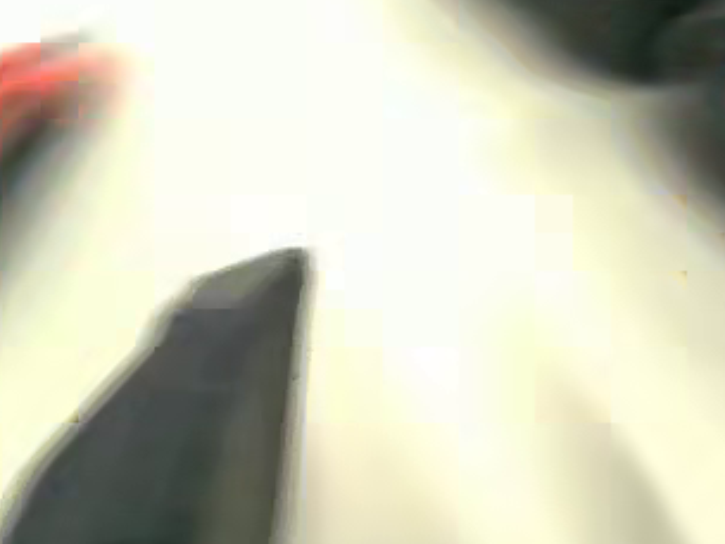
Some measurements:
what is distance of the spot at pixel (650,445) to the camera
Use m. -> 0.148 metres
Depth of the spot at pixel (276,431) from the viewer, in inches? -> 3.6 inches
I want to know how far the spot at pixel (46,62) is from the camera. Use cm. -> 22.0 centimetres
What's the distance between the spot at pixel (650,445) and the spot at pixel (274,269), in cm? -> 7.8 centimetres
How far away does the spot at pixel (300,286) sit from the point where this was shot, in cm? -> 11.3 centimetres
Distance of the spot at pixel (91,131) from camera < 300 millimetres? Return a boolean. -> True
